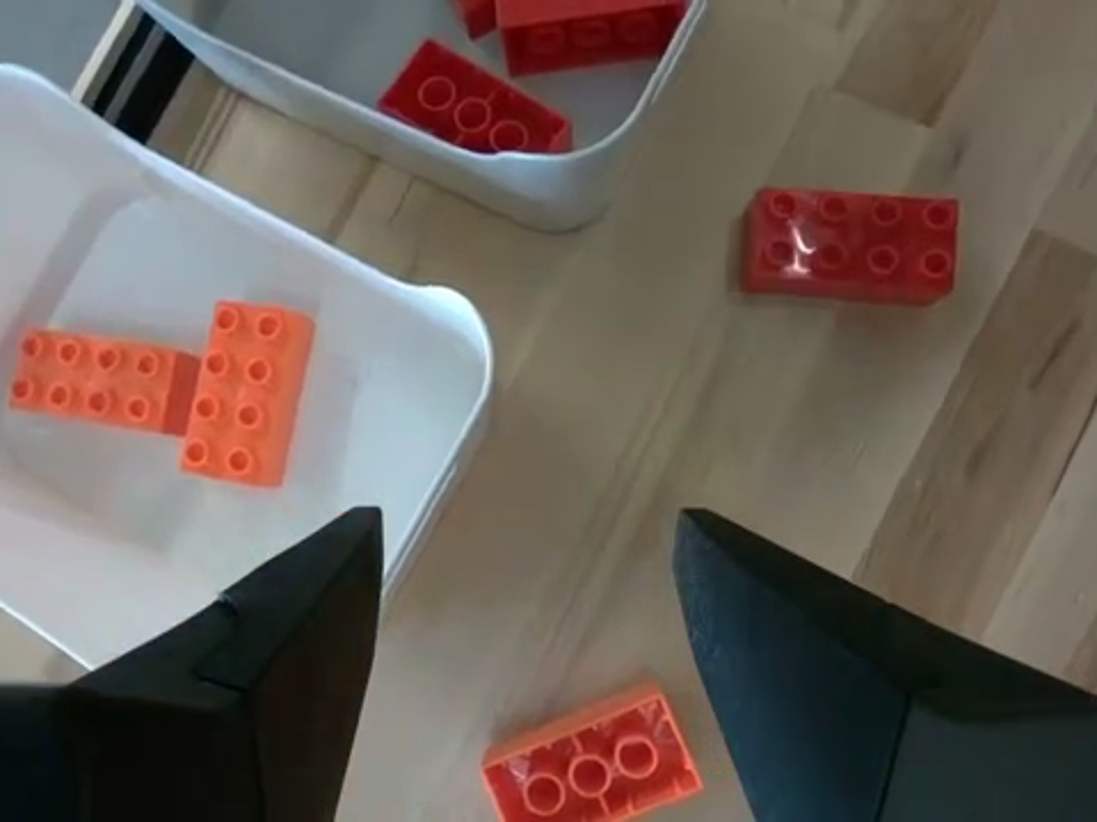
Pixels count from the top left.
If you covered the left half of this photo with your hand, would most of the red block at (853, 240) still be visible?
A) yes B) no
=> A)
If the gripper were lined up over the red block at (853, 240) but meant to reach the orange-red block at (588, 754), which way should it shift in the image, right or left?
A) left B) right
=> A)
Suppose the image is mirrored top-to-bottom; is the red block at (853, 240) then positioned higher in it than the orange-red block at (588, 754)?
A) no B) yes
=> A)
